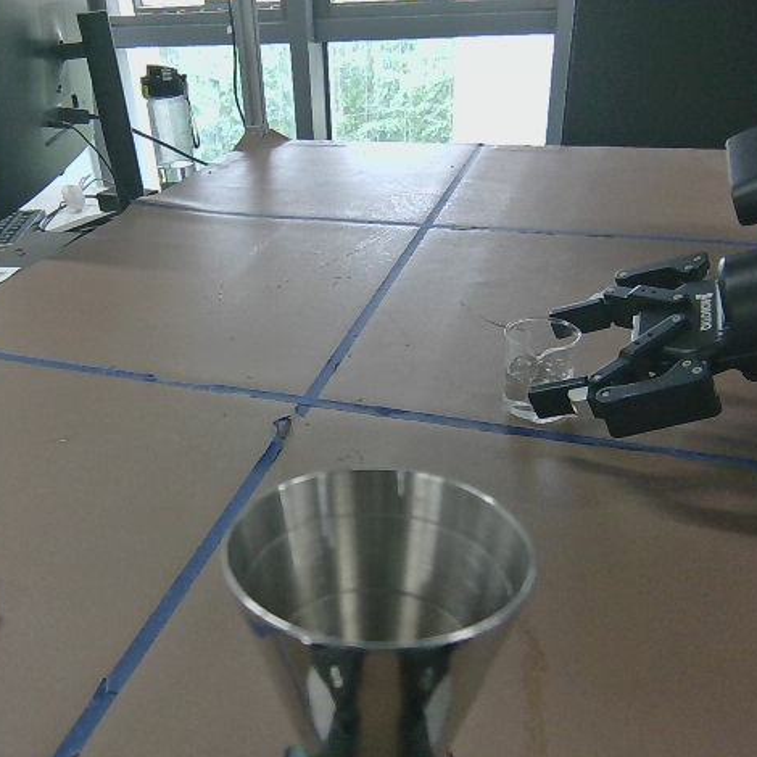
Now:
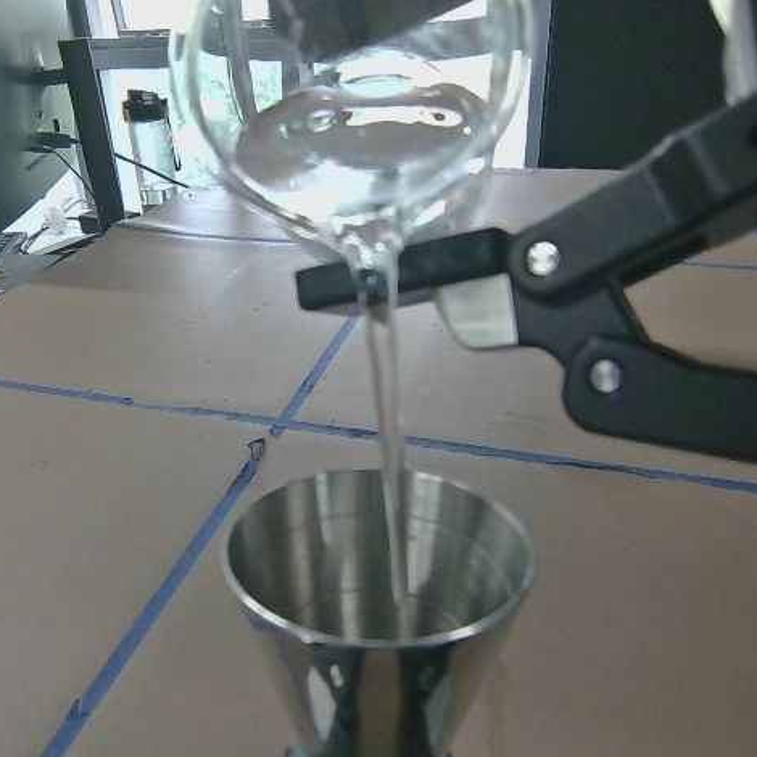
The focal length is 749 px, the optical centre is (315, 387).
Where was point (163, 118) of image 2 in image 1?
[182, 94]
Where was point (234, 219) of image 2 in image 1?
[255, 196]
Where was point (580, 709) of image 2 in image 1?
[622, 694]
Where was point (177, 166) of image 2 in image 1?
[196, 144]
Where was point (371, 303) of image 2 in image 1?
moved
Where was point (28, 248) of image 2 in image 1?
[46, 226]
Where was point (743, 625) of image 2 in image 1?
out of view
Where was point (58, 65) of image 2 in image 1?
[77, 38]
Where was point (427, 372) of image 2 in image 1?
[455, 351]
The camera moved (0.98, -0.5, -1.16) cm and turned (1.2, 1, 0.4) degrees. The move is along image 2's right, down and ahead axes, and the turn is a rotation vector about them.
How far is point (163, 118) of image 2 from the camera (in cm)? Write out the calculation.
Same point in image 1: (182, 94)
Lens distortion: small
Without the rotation = (182, 94) rotated by (-1.2, -1, -0.4) degrees = (168, 112)
Parallax in y = 112 - 118 = -6 px, too small to triangulate
Estimated depth ≈ 126.2 cm
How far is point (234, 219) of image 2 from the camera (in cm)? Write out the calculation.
Same point in image 1: (255, 196)
Lens distortion: small
Without the rotation = (255, 196) rotated by (-1.2, -1, -0.4) degrees = (241, 213)
Parallax in x = 241 - 234 = 7 px, too small to triangulate
Estimated depth ≈ 102.9 cm
